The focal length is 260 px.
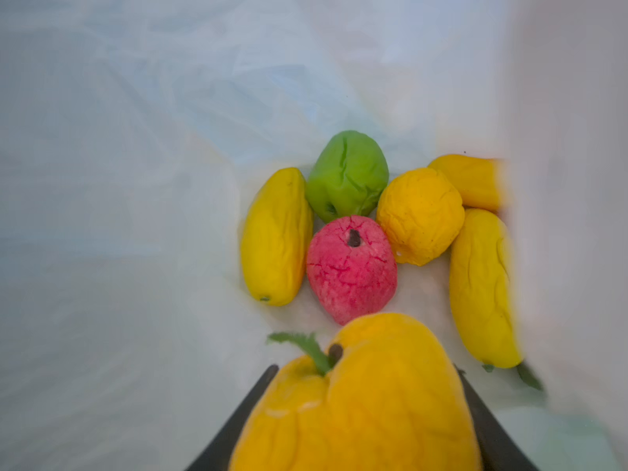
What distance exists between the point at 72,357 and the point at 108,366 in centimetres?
3.1

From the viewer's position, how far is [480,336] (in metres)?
0.16

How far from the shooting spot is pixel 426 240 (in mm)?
184

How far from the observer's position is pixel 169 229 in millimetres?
291

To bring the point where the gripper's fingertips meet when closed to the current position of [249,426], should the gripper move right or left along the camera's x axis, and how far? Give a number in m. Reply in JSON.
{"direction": "left", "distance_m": 0.029}

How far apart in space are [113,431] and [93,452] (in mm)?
12

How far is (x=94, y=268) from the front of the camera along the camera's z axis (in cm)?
27.9

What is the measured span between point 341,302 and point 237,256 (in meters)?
0.12

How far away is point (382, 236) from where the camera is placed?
18.7cm

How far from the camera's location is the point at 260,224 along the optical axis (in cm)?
21.8

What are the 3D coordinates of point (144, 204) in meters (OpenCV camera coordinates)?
(-0.179, -0.032, 0.317)

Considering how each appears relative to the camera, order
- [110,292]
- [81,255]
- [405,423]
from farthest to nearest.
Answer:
1. [81,255]
2. [110,292]
3. [405,423]

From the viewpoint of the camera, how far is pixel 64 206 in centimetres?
33.2

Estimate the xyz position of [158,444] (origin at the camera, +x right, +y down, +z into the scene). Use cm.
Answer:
(-9.7, 12.5, 19.0)

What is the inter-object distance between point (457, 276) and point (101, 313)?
28.8cm

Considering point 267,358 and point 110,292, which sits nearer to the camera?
point 267,358

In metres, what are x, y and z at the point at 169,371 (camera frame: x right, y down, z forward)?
(-0.102, 0.092, 0.214)

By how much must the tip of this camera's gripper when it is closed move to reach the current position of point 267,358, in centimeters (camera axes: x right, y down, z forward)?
(-4.6, 3.7, 10.9)

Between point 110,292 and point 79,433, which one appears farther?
point 110,292

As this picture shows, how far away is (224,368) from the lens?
20.8 centimetres

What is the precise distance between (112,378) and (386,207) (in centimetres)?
23.4

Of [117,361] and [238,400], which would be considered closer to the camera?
[238,400]

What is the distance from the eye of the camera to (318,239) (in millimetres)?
191

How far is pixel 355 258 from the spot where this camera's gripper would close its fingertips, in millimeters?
87

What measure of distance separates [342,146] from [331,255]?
0.321ft

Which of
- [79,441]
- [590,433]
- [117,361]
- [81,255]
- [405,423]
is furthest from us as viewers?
[81,255]

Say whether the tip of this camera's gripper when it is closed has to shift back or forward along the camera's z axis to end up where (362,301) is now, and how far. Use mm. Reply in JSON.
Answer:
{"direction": "forward", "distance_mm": 82}
